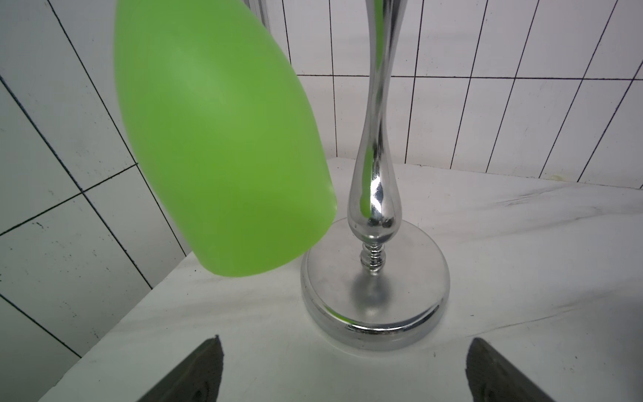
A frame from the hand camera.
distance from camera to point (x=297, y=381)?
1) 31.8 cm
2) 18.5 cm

2)

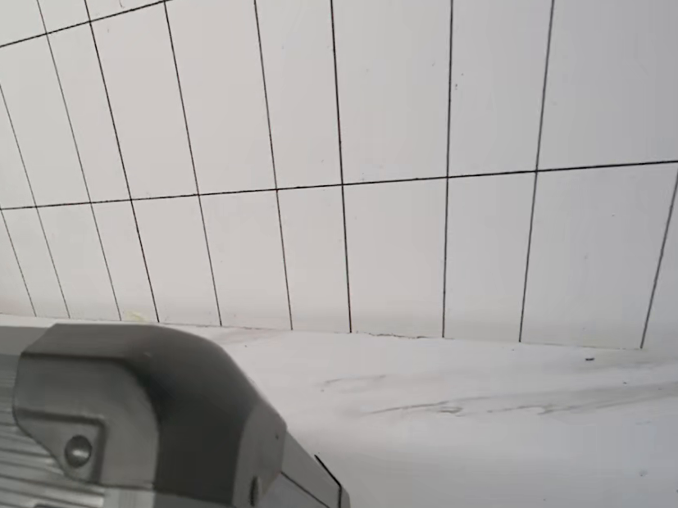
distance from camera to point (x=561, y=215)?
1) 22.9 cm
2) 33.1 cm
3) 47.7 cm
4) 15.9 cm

3)

